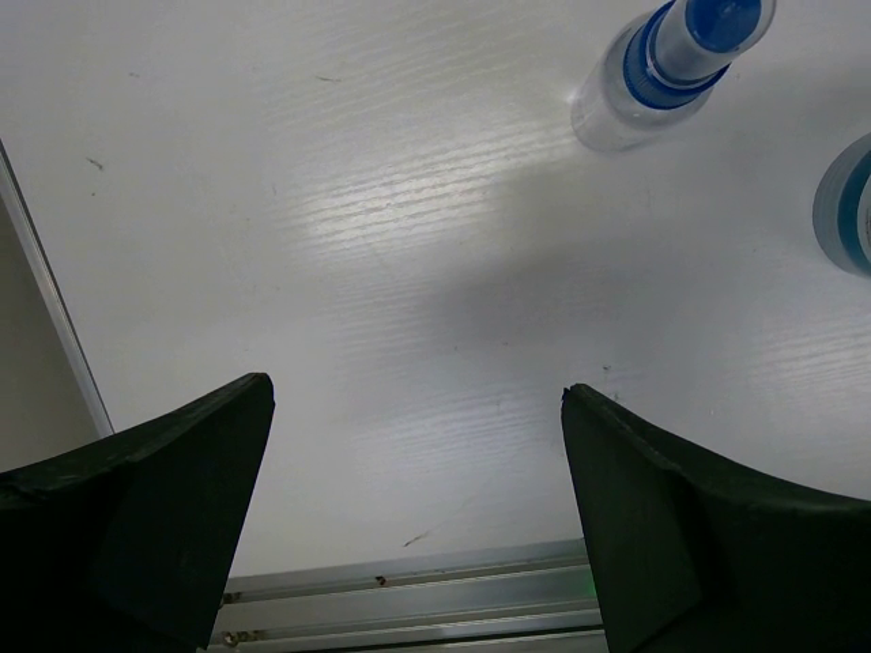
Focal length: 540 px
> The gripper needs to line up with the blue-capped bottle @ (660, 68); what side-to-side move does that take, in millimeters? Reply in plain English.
Something like 57 millimetres right.
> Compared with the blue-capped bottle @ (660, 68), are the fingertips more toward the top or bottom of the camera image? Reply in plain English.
The fingertips are closer to the bottom edge than the blue-capped bottle @ (660, 68).
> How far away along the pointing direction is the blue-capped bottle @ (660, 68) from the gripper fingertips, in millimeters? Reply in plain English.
40 millimetres along the approach axis.
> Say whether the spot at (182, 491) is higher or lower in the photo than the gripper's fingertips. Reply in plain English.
The spot at (182, 491) is lower in the photo.
